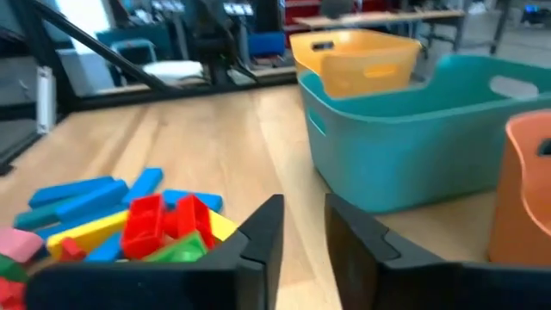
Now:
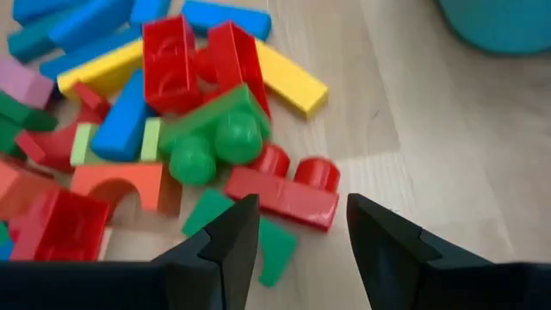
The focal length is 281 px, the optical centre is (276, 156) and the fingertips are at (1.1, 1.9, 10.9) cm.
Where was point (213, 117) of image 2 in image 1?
[170, 251]
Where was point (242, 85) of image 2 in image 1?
[194, 230]
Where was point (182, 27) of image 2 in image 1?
[160, 200]
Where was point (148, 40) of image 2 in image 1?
[133, 208]
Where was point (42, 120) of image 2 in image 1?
[18, 271]
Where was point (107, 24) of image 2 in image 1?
[103, 204]
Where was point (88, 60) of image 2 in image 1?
[79, 225]
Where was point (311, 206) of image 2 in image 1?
out of view
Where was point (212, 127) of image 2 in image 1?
[167, 258]
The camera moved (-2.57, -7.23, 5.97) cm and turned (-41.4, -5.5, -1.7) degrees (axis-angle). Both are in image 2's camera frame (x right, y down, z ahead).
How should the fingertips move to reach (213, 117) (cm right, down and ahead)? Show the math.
In image 1: (170, 251)
Lens distortion: small
Corrected for the turn = (170, 251) rotated by (41.4, 5.5, 1.7) degrees = (199, 36)
Parallax in y = 36 - 117 = -81 px
Pixels from centre = 36 - 156 = -120 px
Depth = (focal length * move down - pixels from centre * move ahead) / parallax = (281 * (-7.23) - (-120) * 5.97) / (-81) = (-2031.63 - (-716.4)) / (-81) = -1315.23 / (-81) = 16.2 cm
Right of the camera = (x - centre x) * depth / focal length = (213 - 276) * 16.2 / 281 = -3.6 cm
Down from the camera = (y - centre y) * depth / focal length = (117 - 156) * 16.2 / 281 = -2.2 cm
Offset = (right, down, depth) - fingertips = (-3.6, -2.2, 16.2) - (1.1, 1.9, 10.9) = (-4.7, -4.1, 5.3) cm
Between the fingers? no
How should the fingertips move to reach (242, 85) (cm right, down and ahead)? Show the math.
In image 1: (194, 230)
Lens distortion: small
Corrected for the turn = (194, 230) rotated by (41.4, 5.5, 1.7) degrees = (219, 13)
Parallax in y = 13 - 85 = -72 px
Pixels from centre = 13 - 156 = -143 px
Depth = (focal length * move down - pixels from centre * move ahead) / parallax = (281 * (-7.23) - (-143) * 5.97) / (-72) = (-2031.63 - (-853.71)) / (-72) = -1177.92 / (-72) = 16.4 cm
Right of the camera = (x - centre x) * depth / focal length = (242 - 276) * 16.4 / 281 = -2.0 cm
Down from the camera = (y - centre y) * depth / focal length = (85 - 156) * 16.4 / 281 = -4.1 cm
Offset = (right, down, depth) - fingertips = (-2.0, -4.1, 16.4) - (1.1, 1.9, 10.9) = (-3.1, -6.0, 5.5) cm
Between the fingers? no
